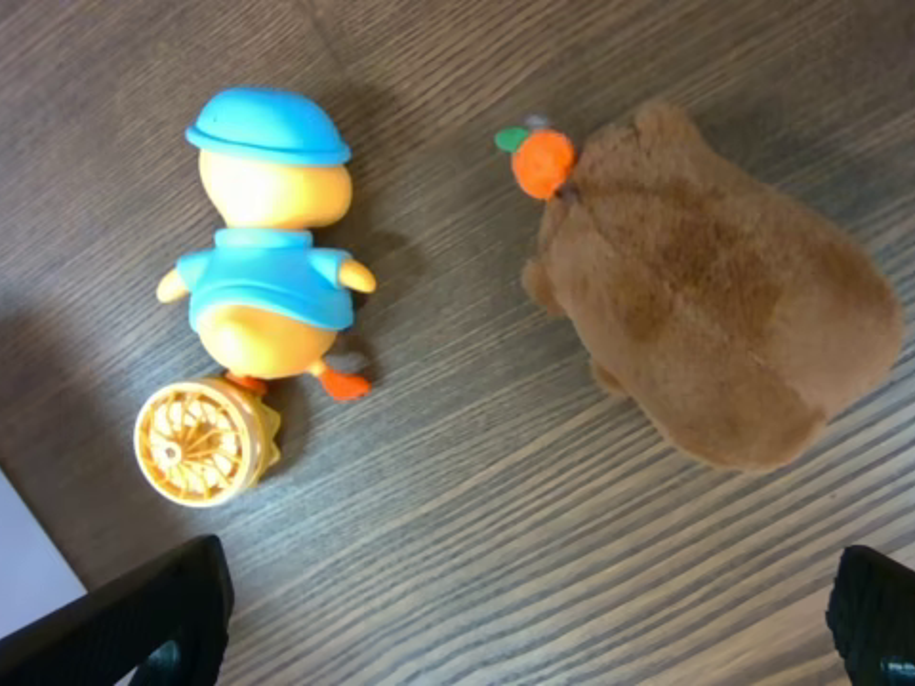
Question: So if I just push forward from here, do I pass within 4 cm of the blue-and-orange toy at 269,284?
Options: No | Yes
Answer: No

Question: Estimate how much forward motion is left before the fingertips come level with the blue-and-orange toy at 269,284.
Options: 12.6 cm | 8.7 cm
Answer: 12.6 cm

